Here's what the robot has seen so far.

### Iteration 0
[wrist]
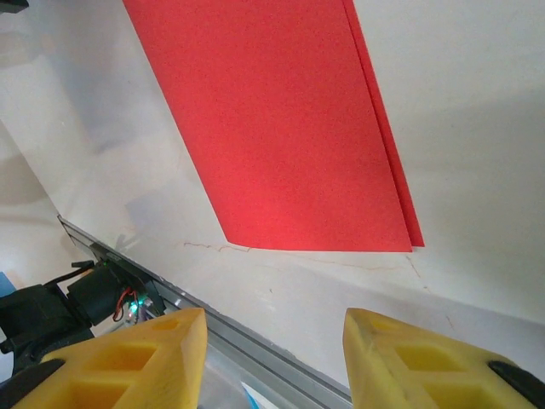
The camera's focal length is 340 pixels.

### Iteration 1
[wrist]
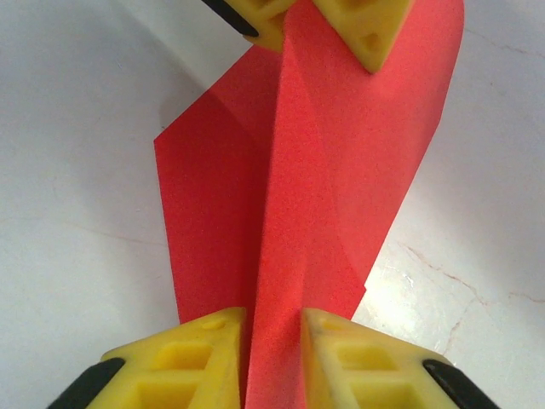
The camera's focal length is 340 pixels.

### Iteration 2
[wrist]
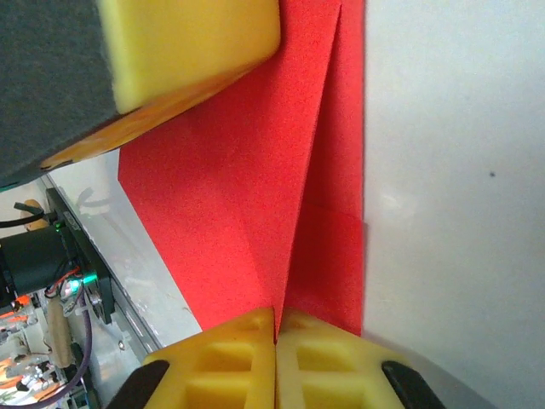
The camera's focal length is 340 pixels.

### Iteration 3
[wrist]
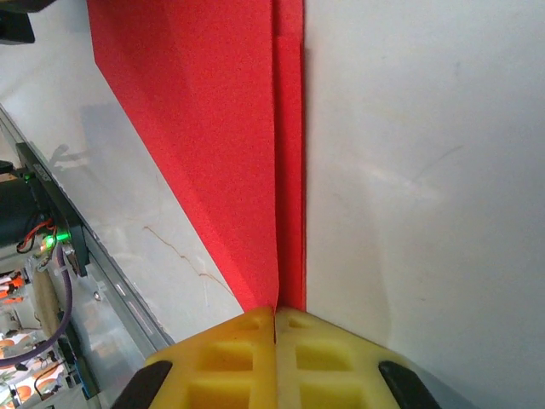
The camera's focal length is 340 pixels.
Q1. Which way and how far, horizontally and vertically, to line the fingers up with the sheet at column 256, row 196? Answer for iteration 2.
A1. 0.005 m left / 0.032 m up.

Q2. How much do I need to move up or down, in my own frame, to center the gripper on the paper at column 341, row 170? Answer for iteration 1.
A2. 0.032 m up.

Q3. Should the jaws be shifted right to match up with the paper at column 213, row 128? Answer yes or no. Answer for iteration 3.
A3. No.

